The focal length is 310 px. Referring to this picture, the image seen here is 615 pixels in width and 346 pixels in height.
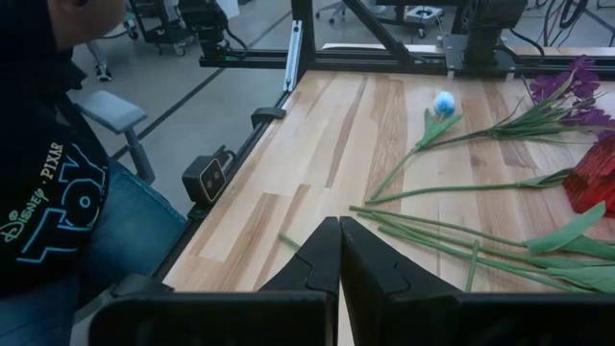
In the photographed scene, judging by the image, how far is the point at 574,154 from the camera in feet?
1.393

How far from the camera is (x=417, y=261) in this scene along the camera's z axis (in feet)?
1.046

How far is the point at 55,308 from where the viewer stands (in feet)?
1.900

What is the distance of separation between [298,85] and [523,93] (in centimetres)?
42.5

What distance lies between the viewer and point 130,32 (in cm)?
377.4

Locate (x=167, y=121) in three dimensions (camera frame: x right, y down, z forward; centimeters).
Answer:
(-106.1, -40.1, 233.9)

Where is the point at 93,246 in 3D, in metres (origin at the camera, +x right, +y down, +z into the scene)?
(-0.433, 0.144, 0.623)

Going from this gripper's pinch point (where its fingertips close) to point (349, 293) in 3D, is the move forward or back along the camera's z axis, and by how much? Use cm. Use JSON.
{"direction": "back", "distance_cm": 2.0}

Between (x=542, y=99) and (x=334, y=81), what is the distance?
0.369m

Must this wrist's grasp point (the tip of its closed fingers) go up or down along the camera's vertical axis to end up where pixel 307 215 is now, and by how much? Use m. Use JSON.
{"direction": "down", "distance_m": 0.031}

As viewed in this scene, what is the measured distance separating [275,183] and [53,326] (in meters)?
0.521

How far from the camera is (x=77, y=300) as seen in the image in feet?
2.100

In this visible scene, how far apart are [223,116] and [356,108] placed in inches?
75.50

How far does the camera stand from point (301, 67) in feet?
2.251

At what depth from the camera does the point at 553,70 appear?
23.09 inches

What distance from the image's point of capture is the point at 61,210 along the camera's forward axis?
539 millimetres

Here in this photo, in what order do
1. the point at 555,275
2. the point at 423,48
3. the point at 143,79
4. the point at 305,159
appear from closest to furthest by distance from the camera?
the point at 555,275
the point at 305,159
the point at 423,48
the point at 143,79

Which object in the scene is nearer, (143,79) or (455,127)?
(455,127)

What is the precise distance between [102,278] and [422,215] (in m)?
0.664

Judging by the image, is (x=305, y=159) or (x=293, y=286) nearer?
(x=293, y=286)

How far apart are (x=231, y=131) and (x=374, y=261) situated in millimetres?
2177

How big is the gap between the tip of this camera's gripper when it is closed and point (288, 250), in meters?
0.244

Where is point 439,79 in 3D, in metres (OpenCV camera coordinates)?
(0.266, -0.194, 0.631)

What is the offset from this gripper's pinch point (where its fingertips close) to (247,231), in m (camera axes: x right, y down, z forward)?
(-0.083, 0.048, 0.258)

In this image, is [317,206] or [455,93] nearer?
[317,206]

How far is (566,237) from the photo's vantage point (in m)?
0.307

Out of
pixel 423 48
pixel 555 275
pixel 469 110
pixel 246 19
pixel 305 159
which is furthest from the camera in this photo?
pixel 246 19
